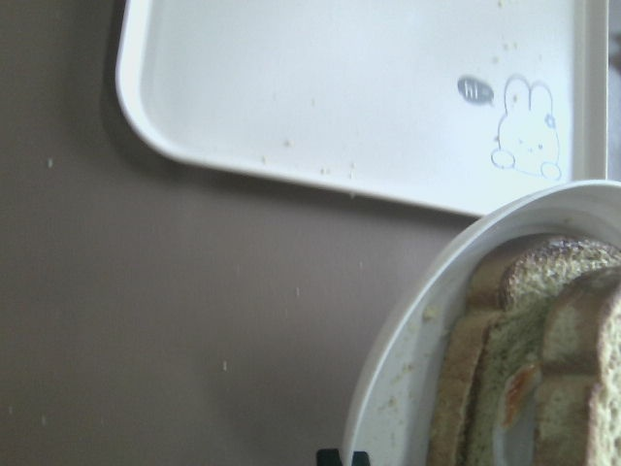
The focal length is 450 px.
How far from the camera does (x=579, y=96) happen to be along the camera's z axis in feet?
1.111

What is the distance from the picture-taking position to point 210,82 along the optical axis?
0.237m

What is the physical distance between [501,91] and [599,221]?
15.4 cm

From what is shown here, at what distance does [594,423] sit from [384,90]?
0.206 meters

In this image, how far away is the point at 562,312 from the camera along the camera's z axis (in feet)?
0.507

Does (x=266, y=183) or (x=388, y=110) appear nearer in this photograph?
(x=266, y=183)

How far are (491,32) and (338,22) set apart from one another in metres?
0.119

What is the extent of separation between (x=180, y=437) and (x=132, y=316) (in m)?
0.063

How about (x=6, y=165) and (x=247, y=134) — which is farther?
(x=247, y=134)

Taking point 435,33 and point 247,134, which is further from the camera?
point 435,33

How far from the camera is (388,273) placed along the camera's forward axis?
267 mm

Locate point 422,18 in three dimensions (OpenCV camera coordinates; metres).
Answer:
(0.072, -0.141, 0.293)

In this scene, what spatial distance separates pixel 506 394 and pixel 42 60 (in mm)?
243

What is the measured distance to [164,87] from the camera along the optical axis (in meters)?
0.229

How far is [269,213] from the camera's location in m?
0.242

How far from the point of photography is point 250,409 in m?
0.231

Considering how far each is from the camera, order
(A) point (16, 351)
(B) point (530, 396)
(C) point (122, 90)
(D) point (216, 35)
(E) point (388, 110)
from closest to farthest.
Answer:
(B) point (530, 396) → (A) point (16, 351) → (C) point (122, 90) → (D) point (216, 35) → (E) point (388, 110)

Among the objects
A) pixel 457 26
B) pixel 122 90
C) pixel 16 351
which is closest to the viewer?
pixel 16 351

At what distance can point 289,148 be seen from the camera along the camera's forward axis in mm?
249

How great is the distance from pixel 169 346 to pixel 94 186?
84mm

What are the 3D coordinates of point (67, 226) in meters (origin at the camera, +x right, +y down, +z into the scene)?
(-0.112, -0.004, 0.208)

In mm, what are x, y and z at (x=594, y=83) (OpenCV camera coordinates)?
(215, -116, 340)

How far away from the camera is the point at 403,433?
0.548ft
